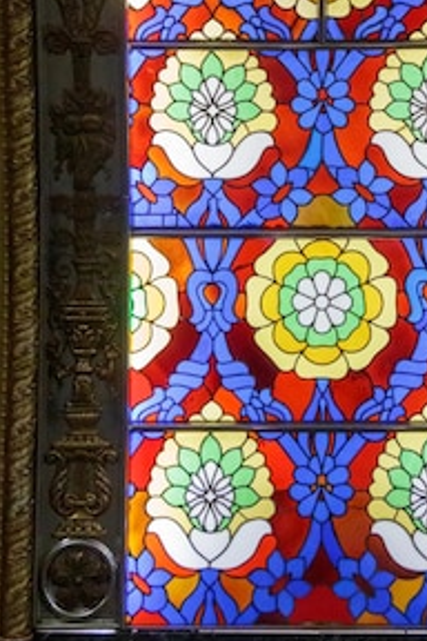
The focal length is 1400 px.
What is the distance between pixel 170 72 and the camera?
3.13 m

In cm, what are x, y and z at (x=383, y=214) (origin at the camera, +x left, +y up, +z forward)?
(-38, 24, 313)

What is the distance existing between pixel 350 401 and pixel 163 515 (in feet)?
1.63

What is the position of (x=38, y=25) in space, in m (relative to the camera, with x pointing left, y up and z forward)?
(0.39, 0.65, 3.10)

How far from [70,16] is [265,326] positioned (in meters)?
0.82

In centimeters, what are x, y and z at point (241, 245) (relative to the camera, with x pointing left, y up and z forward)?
(-6, 17, 317)

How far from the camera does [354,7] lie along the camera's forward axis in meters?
3.09

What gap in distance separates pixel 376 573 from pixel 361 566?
38 millimetres

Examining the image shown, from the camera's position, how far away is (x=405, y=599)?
10.5 feet

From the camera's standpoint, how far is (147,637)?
128 inches

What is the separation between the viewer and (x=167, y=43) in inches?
123

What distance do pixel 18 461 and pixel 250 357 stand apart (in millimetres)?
560

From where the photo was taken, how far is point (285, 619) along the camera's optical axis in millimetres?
3232

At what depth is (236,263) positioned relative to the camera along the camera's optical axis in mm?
3172

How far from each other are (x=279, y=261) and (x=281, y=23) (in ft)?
1.76

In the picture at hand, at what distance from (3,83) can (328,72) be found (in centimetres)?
72

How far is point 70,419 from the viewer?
3.23 m

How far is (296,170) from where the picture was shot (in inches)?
124
